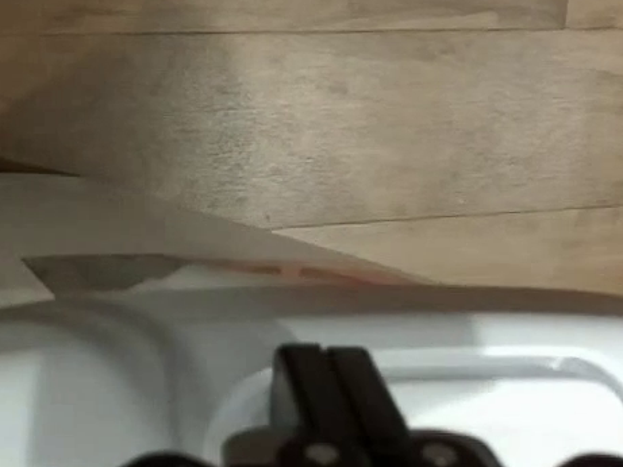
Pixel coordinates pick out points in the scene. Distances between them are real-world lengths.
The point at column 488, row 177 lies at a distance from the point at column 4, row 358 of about 74.2 centimeters.
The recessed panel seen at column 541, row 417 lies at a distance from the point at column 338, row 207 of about 63.1 centimeters.
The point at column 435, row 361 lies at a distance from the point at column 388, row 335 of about 1.0 centimeters.
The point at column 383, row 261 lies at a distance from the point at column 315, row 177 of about 9.5 centimeters.
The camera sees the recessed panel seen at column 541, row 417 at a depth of 18.8 centimeters.
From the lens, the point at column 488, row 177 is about 86.7 centimeters away.
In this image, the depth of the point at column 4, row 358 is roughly 15.3 centimeters.
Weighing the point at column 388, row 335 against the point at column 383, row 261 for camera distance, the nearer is the point at column 388, row 335.
